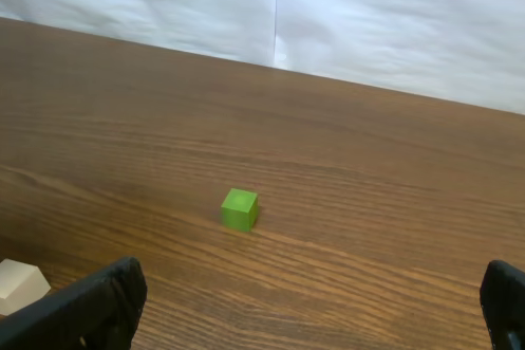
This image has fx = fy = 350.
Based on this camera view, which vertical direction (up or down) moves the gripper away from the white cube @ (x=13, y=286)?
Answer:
up
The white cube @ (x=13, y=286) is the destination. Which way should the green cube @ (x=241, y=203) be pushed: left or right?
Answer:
left
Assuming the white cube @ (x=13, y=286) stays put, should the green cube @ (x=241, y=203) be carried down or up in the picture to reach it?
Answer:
down
